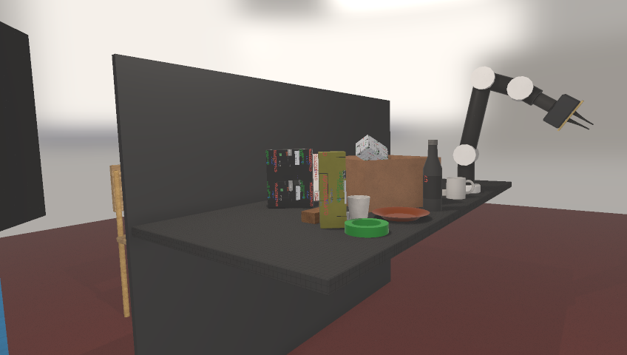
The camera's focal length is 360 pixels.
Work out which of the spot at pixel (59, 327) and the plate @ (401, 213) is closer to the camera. the plate @ (401, 213)
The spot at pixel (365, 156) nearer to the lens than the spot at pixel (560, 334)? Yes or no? yes
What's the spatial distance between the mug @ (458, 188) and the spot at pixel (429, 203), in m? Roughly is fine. 0.3 m
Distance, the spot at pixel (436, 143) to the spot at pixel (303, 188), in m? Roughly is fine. 0.5 m
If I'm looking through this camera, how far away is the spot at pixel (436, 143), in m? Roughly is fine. 1.2 m
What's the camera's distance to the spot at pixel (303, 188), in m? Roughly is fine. 1.3 m
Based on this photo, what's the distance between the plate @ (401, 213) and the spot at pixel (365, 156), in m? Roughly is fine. 0.4 m
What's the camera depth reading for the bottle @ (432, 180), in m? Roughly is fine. 1.1 m
